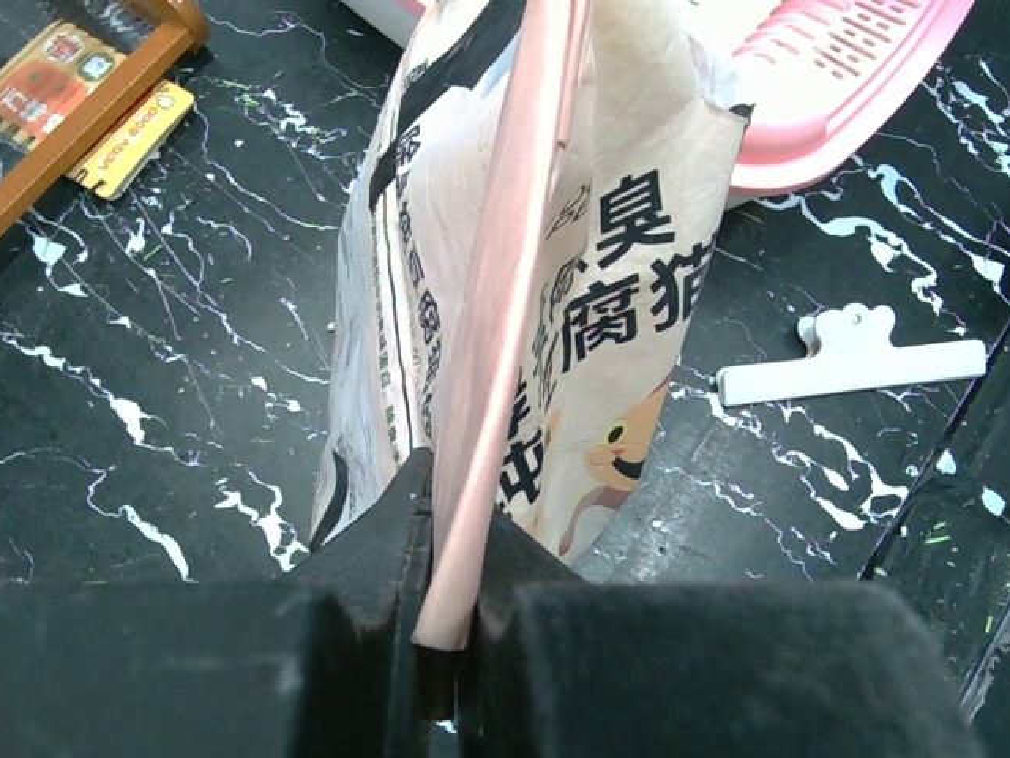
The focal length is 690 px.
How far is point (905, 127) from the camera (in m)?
0.42
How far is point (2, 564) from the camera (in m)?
0.33
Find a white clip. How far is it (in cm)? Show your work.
Pixel: (851, 362)
Edges: (844, 308), (854, 391)
Apparent size = sqrt((854 - 844)**2 + (391 - 308)**2) = 84 px
Actual size ~ 4.5 cm
Distance = focal length * actual size / apparent size = 690 * 4.5 / 84 = 37.0 cm
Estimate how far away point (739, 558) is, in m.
0.34
